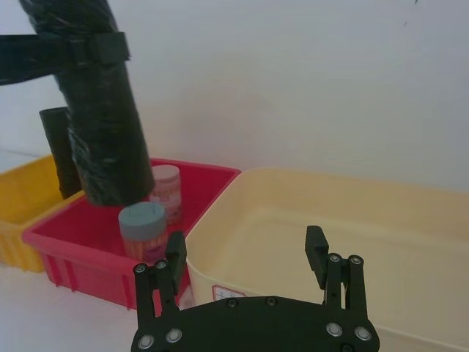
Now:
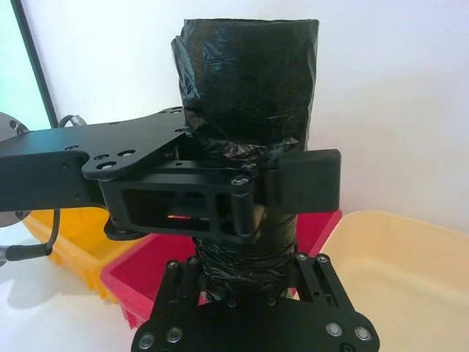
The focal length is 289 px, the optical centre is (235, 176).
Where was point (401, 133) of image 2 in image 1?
[279, 106]
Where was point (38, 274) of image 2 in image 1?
out of view
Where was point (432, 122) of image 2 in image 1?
[299, 95]
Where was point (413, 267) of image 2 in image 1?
[300, 208]
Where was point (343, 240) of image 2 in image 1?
[244, 193]
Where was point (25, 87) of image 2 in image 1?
out of view
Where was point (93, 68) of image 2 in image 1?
out of view
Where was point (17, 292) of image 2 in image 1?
out of view
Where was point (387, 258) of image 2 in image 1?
[281, 205]
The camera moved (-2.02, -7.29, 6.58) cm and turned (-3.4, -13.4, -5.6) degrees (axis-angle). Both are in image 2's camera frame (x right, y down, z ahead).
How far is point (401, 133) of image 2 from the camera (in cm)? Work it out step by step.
In image 1: (279, 106)
Lens distortion: small
With the camera's turn undone = (279, 106) rotated by (3.4, 13.4, 5.6) degrees = (362, 90)
Parallax in y = 90 − 133 = -43 px
Pixels from centre = 90 − 176 = -86 px
Depth = (focal length × move down − pixels from centre × move ahead) ÷ parallax = (289 × (-7.29) − (-86) × 6.58) ÷ (-43) = (-2106.81 − (-565.88)) ÷ (-43) = -1540.93 ÷ (-43) = 35.8 cm
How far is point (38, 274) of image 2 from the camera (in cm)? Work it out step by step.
In image 1: out of view, so can't triangulate
Depth by eye ≈ 36.7 cm
